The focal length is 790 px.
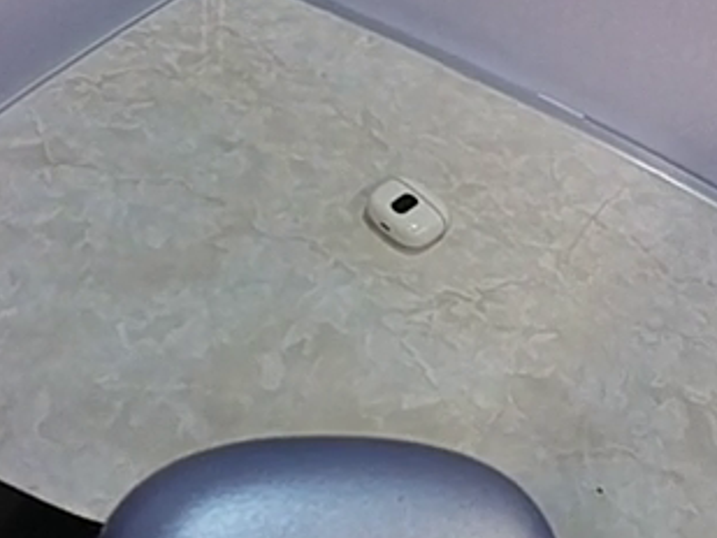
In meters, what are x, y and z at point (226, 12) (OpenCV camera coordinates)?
(-0.120, -0.233, 0.688)

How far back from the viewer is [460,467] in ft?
0.320

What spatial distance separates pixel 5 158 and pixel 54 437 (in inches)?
9.32

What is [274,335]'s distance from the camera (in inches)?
18.76

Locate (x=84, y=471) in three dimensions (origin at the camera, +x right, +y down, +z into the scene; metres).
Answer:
(-0.149, 0.111, 0.405)

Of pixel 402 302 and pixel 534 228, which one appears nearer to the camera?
pixel 402 302

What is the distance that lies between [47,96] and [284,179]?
21.2 cm

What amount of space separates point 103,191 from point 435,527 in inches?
19.26

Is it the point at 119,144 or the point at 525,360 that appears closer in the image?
the point at 525,360

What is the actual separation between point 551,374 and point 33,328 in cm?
32.1

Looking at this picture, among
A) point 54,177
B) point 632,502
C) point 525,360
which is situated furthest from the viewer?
point 54,177

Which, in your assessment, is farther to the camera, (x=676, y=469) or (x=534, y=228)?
(x=534, y=228)

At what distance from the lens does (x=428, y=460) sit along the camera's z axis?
0.318 feet

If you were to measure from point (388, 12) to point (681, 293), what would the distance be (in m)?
0.374

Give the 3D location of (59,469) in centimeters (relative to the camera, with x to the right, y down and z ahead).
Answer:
(-16.3, 11.1, 40.3)

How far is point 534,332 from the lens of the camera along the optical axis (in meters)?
0.499

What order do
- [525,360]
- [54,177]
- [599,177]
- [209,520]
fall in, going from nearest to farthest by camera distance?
[209,520] → [525,360] → [54,177] → [599,177]

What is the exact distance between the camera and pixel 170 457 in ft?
1.372

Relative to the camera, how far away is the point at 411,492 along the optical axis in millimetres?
93

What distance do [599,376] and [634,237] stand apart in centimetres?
13.2

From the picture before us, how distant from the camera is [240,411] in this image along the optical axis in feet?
1.448

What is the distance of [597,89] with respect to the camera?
64.0 centimetres

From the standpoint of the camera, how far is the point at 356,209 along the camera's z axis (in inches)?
21.59
